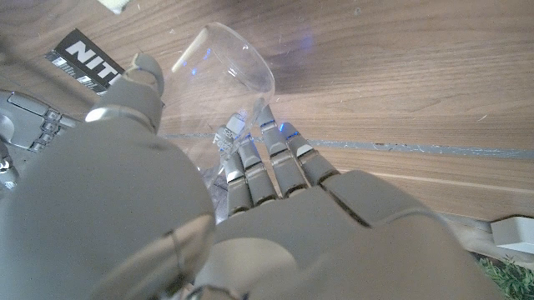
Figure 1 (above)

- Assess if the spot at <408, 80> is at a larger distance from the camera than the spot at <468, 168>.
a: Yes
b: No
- b
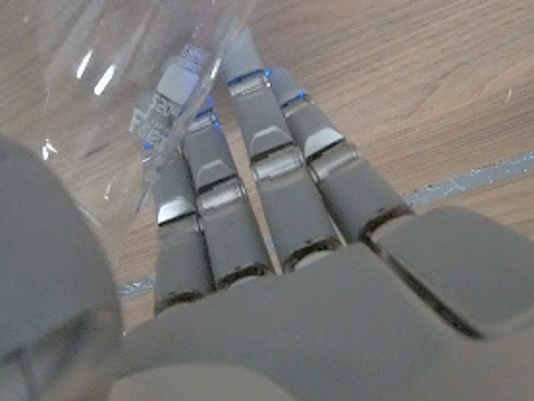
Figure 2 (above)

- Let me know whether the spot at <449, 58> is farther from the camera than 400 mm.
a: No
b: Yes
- a
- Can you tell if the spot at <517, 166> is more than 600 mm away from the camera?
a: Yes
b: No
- b
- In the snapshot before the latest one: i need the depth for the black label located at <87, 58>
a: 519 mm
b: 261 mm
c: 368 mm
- b
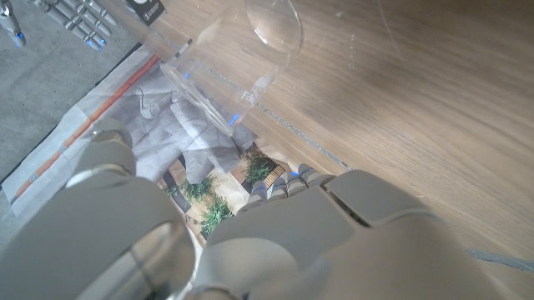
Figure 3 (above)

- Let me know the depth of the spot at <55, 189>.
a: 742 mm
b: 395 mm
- a
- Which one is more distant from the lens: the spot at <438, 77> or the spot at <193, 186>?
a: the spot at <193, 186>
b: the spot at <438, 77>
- a
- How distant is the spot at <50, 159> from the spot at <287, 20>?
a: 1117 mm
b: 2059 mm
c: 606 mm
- a
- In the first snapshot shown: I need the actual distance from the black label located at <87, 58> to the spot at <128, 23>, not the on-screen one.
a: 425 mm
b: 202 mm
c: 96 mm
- c
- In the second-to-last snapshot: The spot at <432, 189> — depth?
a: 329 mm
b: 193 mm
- a
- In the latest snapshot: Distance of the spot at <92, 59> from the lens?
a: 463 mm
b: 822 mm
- b
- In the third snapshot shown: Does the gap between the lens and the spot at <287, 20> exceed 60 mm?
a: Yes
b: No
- a
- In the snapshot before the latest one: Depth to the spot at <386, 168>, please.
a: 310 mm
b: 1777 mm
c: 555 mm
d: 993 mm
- a
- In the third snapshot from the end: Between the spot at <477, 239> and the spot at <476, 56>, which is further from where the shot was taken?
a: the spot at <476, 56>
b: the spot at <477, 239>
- b
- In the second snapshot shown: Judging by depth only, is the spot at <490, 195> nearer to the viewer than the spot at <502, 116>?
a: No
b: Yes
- a
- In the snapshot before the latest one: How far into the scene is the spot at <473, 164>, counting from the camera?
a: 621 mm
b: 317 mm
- b
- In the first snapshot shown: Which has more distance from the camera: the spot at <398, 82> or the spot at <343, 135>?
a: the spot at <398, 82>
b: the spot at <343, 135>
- b
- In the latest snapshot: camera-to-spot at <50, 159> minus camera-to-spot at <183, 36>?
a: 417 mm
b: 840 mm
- a
